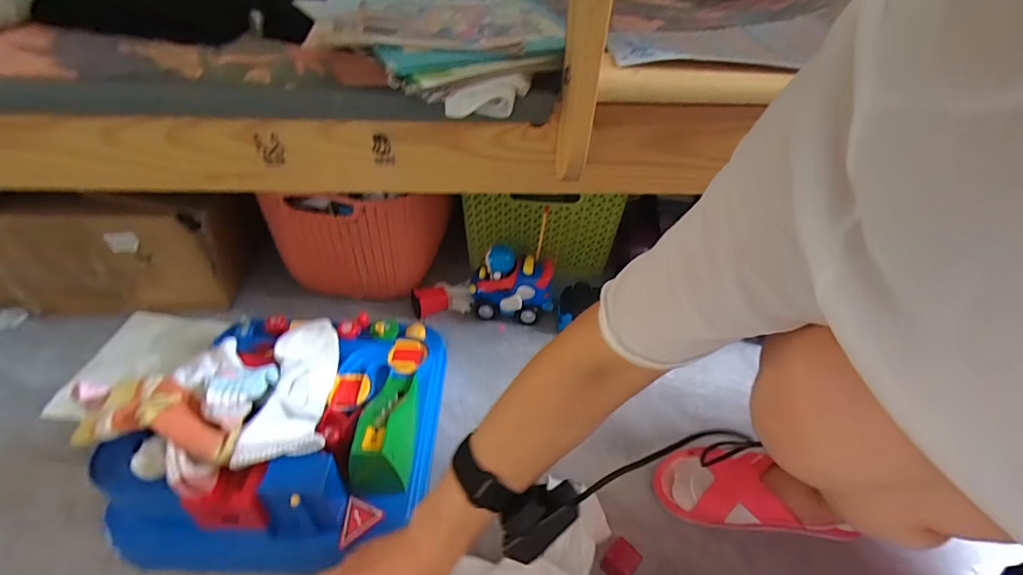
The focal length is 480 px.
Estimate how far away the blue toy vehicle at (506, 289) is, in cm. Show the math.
Edges: (468, 284), (551, 284)
Actual size ≈ 12.9 cm
Apparent size = 551 − 468 = 83 px
Depth = focal length × actual size ÷ apparent size = 480 × 12.9 ÷ 83 = 74.6 cm
